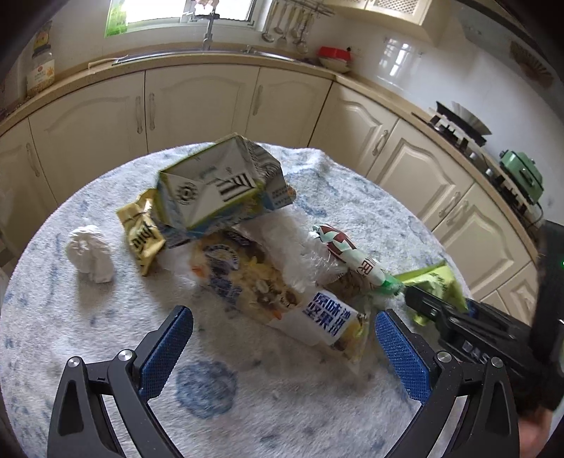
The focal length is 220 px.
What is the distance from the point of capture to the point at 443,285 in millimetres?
193

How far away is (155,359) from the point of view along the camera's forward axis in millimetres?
67

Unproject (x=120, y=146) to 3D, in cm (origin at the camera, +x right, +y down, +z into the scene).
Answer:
(-59.7, -34.8, 60.0)

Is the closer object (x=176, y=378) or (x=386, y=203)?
(x=176, y=378)

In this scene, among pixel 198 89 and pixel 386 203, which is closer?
pixel 386 203

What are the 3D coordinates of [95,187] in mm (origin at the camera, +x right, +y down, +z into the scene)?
(-273, -78, 231)

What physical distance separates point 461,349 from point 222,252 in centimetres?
21.5

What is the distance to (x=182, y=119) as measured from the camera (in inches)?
27.12

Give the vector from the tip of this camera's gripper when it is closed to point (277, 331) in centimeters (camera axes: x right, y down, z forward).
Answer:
(-0.6, 4.8, 6.5)

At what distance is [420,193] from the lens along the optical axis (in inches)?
33.98

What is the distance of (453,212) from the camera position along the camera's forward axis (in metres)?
0.756

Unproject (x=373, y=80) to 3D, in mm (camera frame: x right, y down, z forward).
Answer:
(666, -1206, 1260)

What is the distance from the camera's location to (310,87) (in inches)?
34.48

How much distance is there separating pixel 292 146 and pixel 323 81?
0.403 m

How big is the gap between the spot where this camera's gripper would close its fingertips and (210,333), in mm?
93

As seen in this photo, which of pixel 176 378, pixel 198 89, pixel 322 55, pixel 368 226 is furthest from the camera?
pixel 322 55

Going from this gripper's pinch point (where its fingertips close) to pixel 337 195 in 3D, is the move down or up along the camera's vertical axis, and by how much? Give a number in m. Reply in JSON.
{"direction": "up", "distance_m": 0.110}

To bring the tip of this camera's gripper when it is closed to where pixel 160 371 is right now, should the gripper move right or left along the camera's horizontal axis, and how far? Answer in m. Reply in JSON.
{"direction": "left", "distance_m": 0.049}

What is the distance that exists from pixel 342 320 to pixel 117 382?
157 millimetres

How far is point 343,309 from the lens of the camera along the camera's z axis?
0.547ft

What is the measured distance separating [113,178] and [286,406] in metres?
0.358

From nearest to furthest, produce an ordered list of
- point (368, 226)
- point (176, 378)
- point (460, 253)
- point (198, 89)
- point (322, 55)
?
1. point (176, 378)
2. point (368, 226)
3. point (198, 89)
4. point (460, 253)
5. point (322, 55)

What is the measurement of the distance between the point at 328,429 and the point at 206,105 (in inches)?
37.16

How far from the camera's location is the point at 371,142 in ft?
3.173

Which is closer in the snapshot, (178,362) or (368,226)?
(178,362)

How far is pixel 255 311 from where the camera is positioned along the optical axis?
183 millimetres
